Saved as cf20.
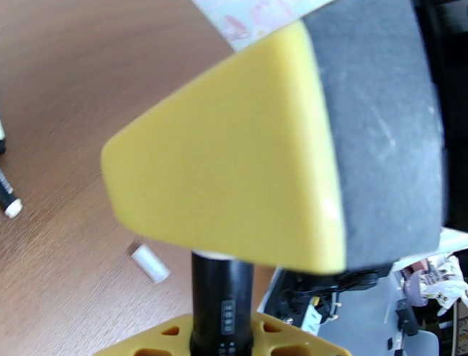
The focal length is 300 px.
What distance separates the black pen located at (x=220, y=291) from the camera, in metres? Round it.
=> About 0.07 m.
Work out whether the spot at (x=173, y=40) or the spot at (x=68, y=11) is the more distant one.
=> The spot at (x=173, y=40).
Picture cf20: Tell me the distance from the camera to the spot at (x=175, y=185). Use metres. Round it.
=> About 0.04 m.
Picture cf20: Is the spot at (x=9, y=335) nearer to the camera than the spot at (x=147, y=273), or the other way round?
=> The spot at (x=9, y=335).
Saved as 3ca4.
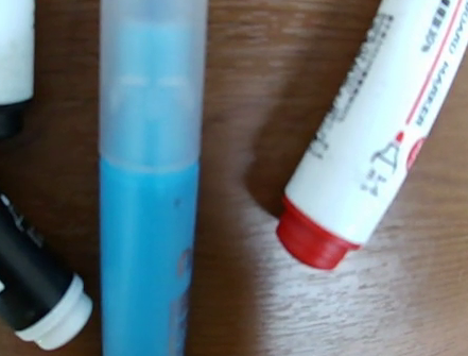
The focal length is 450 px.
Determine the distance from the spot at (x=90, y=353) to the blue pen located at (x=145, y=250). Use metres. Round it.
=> About 0.04 m.
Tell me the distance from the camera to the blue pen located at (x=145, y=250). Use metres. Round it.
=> About 0.06 m.
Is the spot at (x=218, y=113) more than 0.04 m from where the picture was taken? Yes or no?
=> Yes.
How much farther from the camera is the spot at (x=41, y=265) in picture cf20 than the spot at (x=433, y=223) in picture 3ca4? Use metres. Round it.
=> 0.11 m.
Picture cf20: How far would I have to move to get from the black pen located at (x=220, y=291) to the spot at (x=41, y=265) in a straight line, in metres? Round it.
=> About 0.20 m.
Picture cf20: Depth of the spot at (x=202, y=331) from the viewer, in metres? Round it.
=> About 0.07 m.
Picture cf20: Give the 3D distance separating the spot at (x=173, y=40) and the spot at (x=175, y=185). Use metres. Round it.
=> About 0.44 m.
